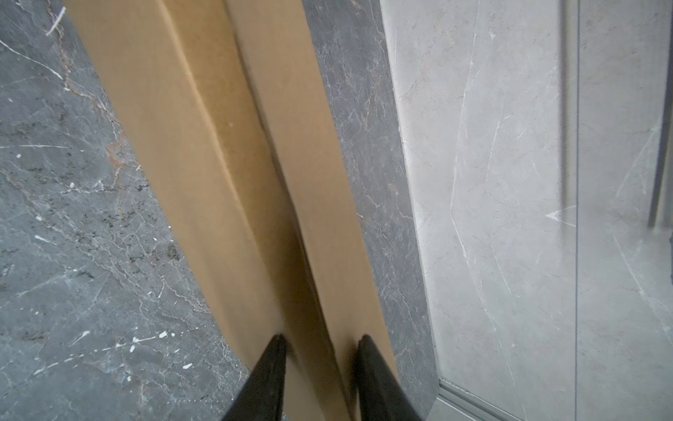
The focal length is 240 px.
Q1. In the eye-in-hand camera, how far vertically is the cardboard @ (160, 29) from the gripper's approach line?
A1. Up by 4.0 inches.

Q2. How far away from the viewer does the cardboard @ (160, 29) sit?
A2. 2.5 inches.

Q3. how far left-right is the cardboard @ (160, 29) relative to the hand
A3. Left by 1.8 inches.

